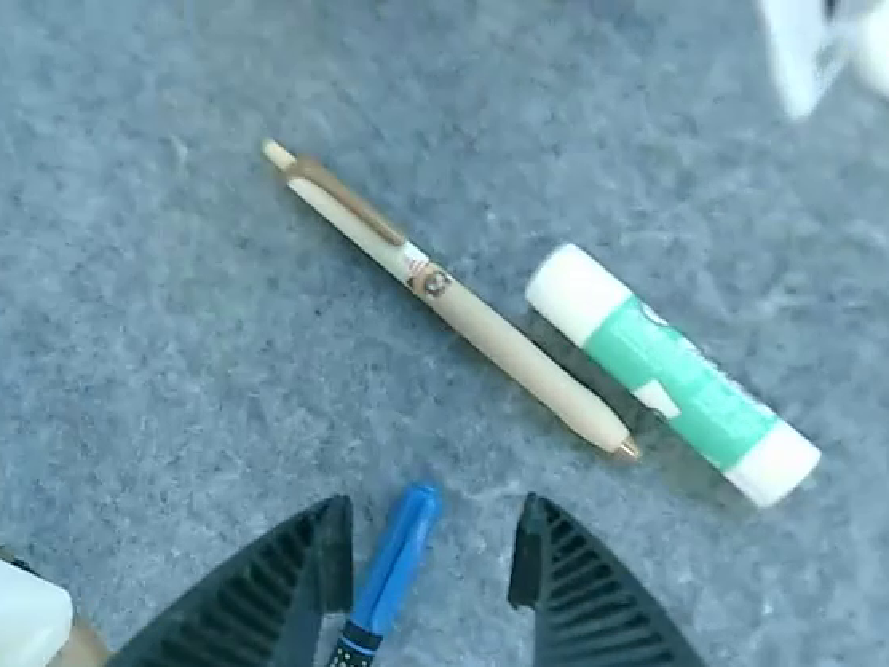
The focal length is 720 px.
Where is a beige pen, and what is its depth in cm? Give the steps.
Location: (471, 318)
Opposite edges: (268, 142), (636, 457)
Apparent size = √((636 − 268)² + (457 − 142)²) = 484 px
Physical size ≈ 14.3 cm
Depth = focal length × physical size ÷ apparent size = 720 × 14.3 ÷ 484 = 21.3 cm
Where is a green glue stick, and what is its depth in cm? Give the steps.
Location: (733, 430)
Opposite edges: (544, 264), (796, 484)
Apparent size = √((796 − 544)² + (484 − 264)²) = 335 px
Physical size ≈ 8.1 cm
Depth = focal length × physical size ÷ apparent size = 720 × 8.1 ÷ 335 = 17.4 cm
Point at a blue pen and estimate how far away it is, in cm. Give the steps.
Location: (404, 541)
Opposite edges: (348, 619), (384, 635)
Apparent size = √((384 − 348)² + (635 − 619)²) = 39 px
Physical size ≈ 1.0 cm
Depth = focal length × physical size ÷ apparent size = 720 × 1.0 ÷ 39 = 18.5 cm
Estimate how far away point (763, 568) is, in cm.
18.2
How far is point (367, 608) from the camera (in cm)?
18.9
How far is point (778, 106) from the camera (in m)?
0.205
